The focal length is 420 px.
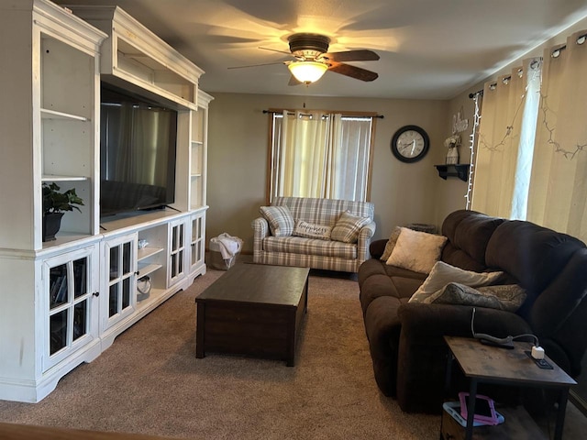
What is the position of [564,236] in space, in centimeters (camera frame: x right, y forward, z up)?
(142, 223, -9)

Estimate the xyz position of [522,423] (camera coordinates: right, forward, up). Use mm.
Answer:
(1003, 1860, -891)

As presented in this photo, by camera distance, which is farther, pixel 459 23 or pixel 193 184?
pixel 193 184

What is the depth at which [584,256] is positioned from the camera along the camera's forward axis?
2064mm

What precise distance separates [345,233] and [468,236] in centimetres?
209

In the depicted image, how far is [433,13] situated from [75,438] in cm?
287

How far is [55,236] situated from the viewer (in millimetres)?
2443

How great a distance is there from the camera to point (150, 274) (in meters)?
3.85

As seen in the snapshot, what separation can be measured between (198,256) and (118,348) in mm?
1925

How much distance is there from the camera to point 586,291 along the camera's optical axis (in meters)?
2.06

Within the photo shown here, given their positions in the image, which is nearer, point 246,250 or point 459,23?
point 459,23

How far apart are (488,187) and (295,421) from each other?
2.76m

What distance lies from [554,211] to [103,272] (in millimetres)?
2923

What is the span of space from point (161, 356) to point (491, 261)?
7.39 ft

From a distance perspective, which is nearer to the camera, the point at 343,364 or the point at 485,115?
the point at 343,364

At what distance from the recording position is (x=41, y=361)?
7.42ft

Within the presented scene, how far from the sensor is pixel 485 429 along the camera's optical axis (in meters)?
1.82

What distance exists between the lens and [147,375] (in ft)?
8.38

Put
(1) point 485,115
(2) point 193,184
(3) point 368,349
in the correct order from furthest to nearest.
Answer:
(2) point 193,184 > (1) point 485,115 > (3) point 368,349

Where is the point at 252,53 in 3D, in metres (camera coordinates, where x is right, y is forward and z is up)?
(-0.37, 3.81, 1.49)

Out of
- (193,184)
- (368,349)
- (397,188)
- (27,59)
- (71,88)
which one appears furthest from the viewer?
(397,188)

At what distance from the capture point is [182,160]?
427 cm

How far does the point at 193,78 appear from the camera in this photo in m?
4.03
